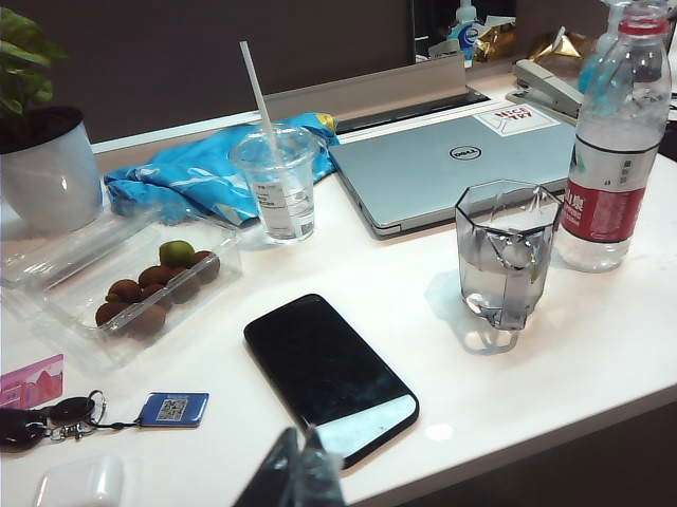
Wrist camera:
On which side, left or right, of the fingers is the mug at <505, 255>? right
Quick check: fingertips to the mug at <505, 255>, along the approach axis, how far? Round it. 10 inches
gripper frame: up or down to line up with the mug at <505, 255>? down
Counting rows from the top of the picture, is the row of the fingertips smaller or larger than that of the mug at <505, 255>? larger
